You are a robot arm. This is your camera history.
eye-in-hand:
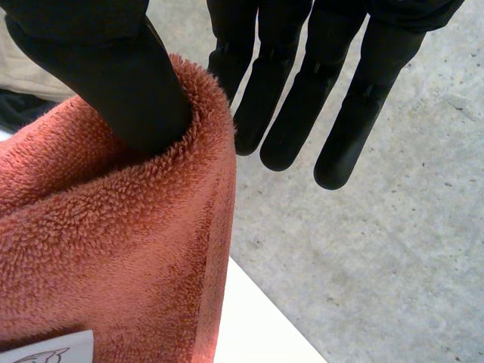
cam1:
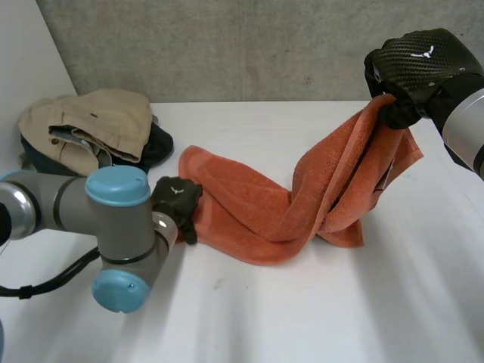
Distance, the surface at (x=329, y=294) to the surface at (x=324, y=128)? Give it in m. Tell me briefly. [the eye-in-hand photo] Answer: About 0.365 m, straight-line.
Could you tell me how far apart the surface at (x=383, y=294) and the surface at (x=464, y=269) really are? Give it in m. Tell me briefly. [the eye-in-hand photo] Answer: Estimated: 0.156 m.
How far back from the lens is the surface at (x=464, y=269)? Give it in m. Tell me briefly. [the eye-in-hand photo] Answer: The depth is 0.567 m.
